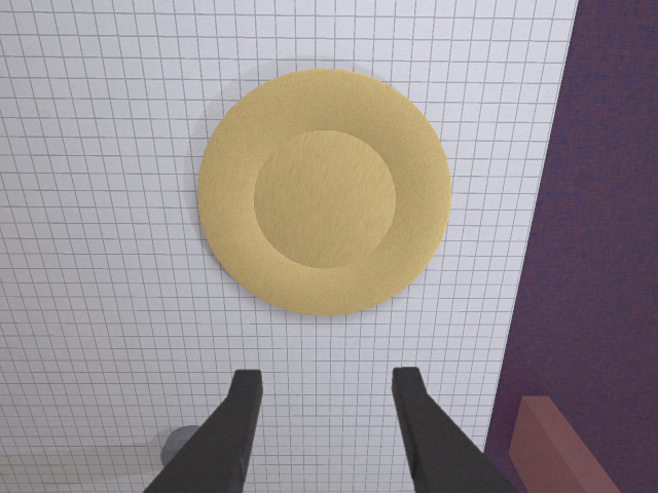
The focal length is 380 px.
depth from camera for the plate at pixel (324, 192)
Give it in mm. 409 millimetres
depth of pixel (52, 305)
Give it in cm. 46 centimetres
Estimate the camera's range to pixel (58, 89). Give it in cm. 37 centimetres
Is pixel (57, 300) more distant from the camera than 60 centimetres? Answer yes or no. no
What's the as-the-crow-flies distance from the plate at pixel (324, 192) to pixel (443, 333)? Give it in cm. 23 centimetres
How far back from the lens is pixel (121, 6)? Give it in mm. 349 millimetres
